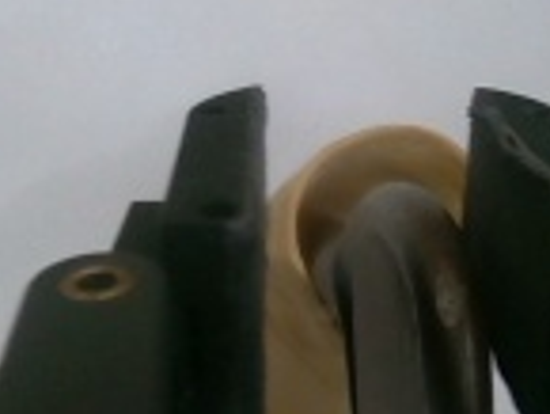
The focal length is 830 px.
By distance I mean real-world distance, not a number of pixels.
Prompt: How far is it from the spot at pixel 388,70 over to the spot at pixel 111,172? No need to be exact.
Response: 5 inches.

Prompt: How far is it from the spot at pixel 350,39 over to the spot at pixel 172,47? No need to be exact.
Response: 3 inches.

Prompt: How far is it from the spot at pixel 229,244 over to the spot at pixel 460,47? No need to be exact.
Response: 13 inches.

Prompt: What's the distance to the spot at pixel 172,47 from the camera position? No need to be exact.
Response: 12 inches.

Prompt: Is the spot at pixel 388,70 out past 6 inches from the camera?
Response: Yes.

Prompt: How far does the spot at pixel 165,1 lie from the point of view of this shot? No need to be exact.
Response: 12 inches.

